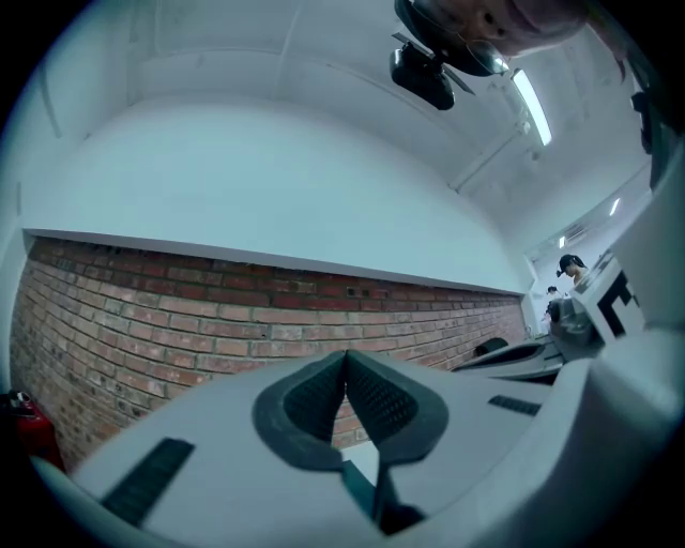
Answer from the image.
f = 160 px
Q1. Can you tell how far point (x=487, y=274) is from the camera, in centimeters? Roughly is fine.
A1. The distance from the camera to point (x=487, y=274) is 115 cm.

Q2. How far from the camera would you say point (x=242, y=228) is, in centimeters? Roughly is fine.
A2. The range from the camera to point (x=242, y=228) is 46 cm.

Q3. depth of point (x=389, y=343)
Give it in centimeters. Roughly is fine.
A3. Point (x=389, y=343) lies at roughly 66 cm from the camera.

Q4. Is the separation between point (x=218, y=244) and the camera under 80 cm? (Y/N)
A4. Y

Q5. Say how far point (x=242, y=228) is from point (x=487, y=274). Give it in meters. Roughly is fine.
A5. The straight-line distance between point (x=242, y=228) and point (x=487, y=274) is 1.74 m.

